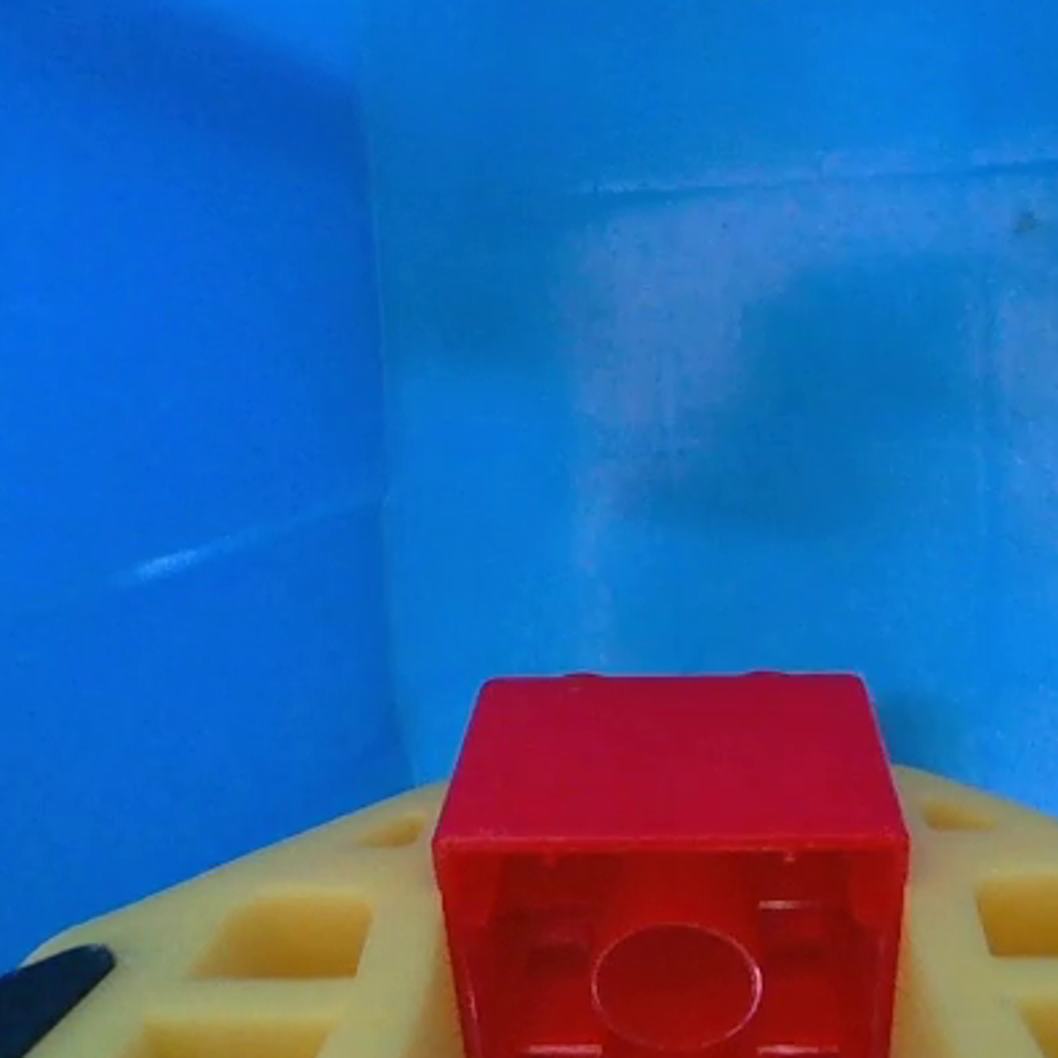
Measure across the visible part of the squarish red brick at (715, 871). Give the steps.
Real span ≈ 3.1 cm
Opposite edges: (435, 871), (907, 871)
Span in pixels = 907 - 435 = 472 px
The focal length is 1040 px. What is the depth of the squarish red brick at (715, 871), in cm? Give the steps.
Depth = focal length × real span / span in pixels = 1040 × 3.1 / 472 = 6.8 cm
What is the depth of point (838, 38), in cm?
13.2
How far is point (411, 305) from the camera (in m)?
0.15
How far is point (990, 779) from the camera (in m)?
0.14
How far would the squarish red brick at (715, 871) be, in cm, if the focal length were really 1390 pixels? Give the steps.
Depth = focal length × real span / span in pixels = 1390 × 3.1 / 472 = 9.1 cm
